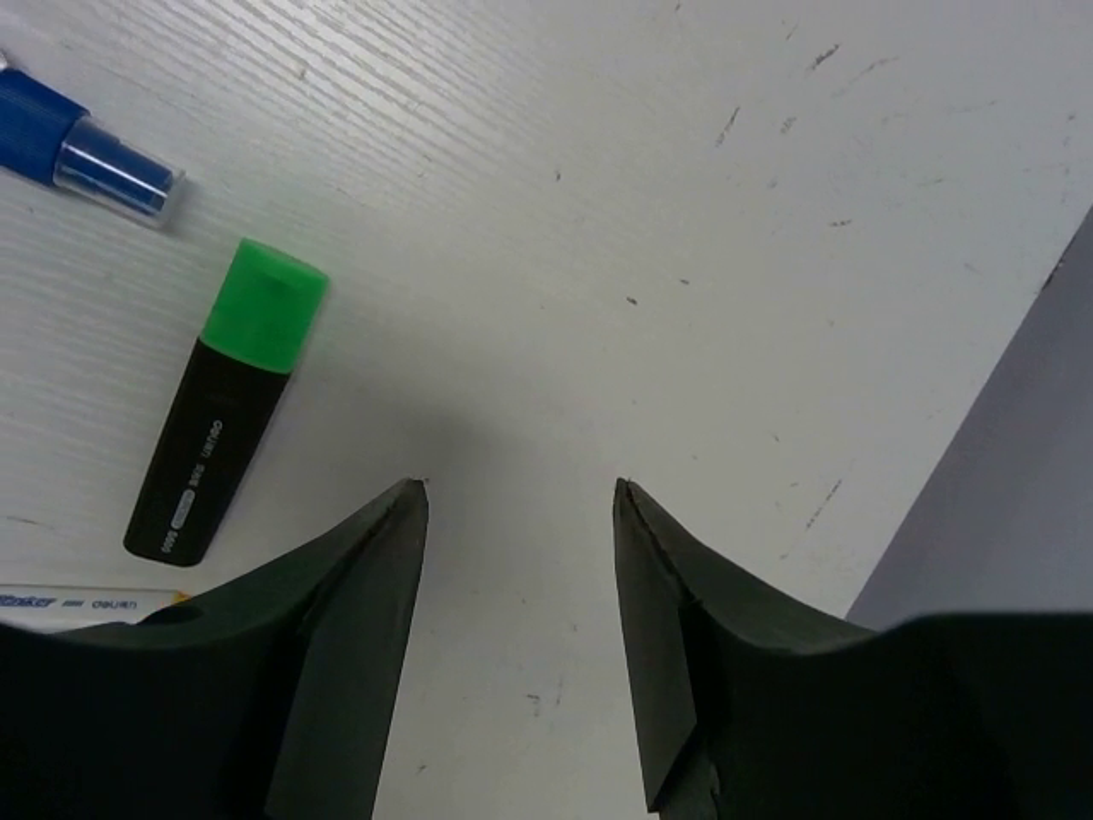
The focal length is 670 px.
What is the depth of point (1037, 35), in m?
0.27
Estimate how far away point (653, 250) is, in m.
0.24
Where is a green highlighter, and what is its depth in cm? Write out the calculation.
Pixel: (224, 405)
Edge pixels: (155, 561), (288, 257)
Apparent span = √((288 − 155)² + (561 − 257)²) = 332 px
Real span ≈ 10.5 cm
Distance from the camera = focal length × real span / apparent span = 670 × 10.5 / 332 = 21.2 cm
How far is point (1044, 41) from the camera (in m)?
0.27
